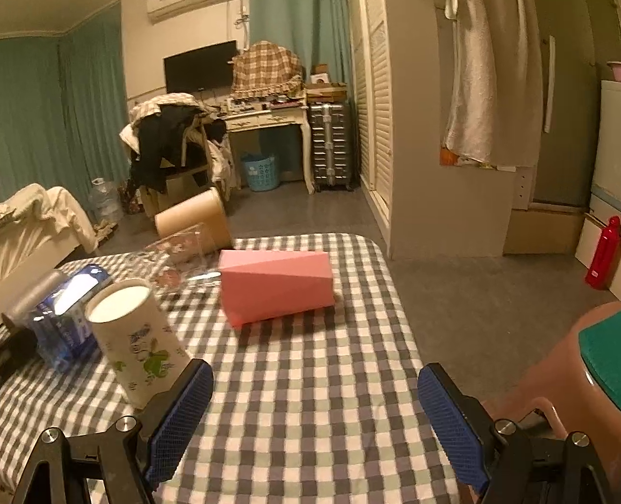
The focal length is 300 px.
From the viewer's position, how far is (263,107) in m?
2.157

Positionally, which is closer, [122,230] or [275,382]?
[275,382]

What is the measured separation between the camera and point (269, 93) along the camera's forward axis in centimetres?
219.3

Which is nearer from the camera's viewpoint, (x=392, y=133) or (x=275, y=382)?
(x=275, y=382)

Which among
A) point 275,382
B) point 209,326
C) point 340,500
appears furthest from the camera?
point 209,326

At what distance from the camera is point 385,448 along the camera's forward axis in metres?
0.148

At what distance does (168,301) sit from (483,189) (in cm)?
129.3

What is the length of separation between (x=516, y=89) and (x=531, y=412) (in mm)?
1217

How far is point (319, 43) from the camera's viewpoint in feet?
7.079

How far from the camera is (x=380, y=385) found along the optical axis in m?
0.192

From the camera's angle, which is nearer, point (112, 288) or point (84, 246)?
point (112, 288)

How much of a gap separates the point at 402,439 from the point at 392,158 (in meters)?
1.130

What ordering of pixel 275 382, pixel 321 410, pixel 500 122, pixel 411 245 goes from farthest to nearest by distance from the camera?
pixel 411 245, pixel 500 122, pixel 275 382, pixel 321 410

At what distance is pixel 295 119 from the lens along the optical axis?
2.102 meters

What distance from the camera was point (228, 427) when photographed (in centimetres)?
16.8

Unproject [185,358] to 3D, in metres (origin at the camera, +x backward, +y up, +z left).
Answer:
(-0.205, -0.080, 0.097)

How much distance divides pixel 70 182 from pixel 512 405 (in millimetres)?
3999

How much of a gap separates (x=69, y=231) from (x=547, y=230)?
254.7cm

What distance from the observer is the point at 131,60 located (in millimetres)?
2202

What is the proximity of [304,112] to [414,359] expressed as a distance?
7.209ft

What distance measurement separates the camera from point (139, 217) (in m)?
2.365

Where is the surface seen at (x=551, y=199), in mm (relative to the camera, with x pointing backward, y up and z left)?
(-1178, 317, -1255)

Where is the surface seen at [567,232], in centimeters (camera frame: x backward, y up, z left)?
(-121.0, 15.6, -143.1)
